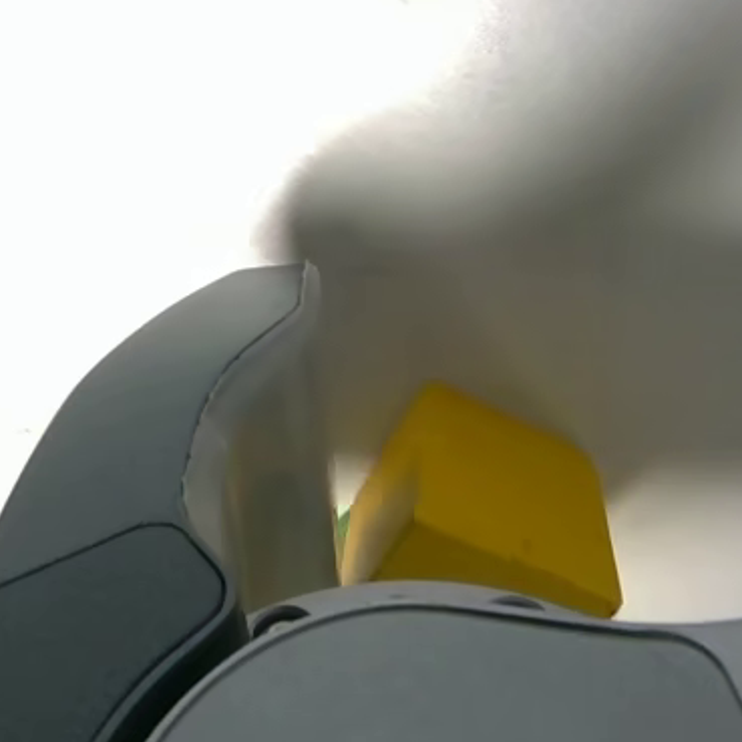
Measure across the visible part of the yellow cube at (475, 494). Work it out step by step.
Physical size ≈ 4.8 cm
Opposite edges: (367, 481), (605, 511)
Size in pixels = √((605 - 367)² + (511 - 481)²) = 240 px
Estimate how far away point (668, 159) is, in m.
0.13
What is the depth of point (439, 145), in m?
0.14
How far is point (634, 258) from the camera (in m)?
0.14
